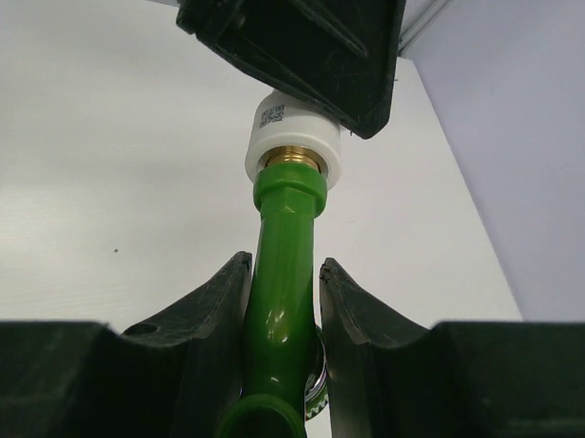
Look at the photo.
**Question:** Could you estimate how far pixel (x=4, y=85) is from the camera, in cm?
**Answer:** 36.6 centimeters

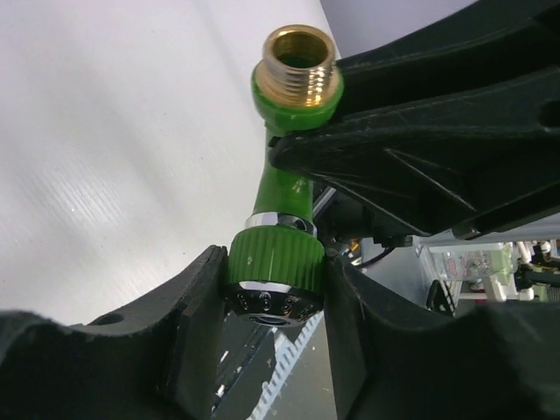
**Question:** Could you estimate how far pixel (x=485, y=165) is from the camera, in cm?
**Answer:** 11.8 centimeters

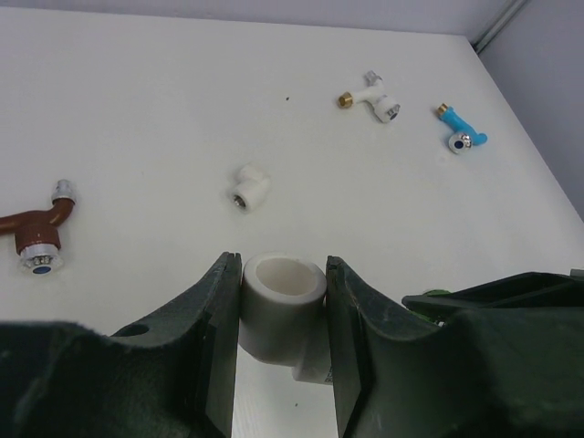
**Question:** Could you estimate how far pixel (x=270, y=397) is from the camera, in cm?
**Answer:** 38.2 centimeters

